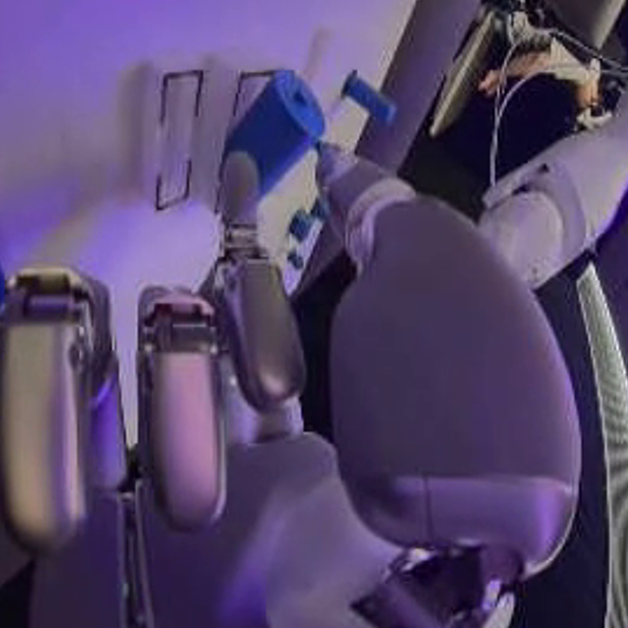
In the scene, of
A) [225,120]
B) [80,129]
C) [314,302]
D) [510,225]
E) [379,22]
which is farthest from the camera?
[314,302]

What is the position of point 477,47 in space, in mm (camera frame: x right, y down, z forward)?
(899, -1095, 1293)

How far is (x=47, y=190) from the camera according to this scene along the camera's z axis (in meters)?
0.09

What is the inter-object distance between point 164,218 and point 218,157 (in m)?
0.04

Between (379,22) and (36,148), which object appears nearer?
(36,148)

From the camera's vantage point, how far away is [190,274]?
20.6cm

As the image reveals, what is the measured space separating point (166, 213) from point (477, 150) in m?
2.66

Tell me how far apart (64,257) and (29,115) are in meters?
0.06

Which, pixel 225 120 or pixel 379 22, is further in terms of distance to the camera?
pixel 379 22

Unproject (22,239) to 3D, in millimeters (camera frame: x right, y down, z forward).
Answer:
(-111, -19, 86)

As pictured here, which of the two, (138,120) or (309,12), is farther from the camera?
(309,12)

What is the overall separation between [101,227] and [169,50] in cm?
7.0

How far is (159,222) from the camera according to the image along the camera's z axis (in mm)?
151

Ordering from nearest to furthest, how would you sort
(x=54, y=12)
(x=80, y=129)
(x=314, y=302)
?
(x=54, y=12), (x=80, y=129), (x=314, y=302)

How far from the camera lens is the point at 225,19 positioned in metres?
0.11

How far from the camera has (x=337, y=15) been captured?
0.536ft

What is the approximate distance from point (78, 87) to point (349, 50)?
0.632 ft

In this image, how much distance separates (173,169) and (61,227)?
2.10 inches

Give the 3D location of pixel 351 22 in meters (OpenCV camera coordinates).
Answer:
(0.029, -0.162, 0.180)

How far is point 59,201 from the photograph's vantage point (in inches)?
3.67

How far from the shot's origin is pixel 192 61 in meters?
0.11

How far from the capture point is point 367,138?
369mm

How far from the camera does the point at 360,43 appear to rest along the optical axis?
0.680 ft
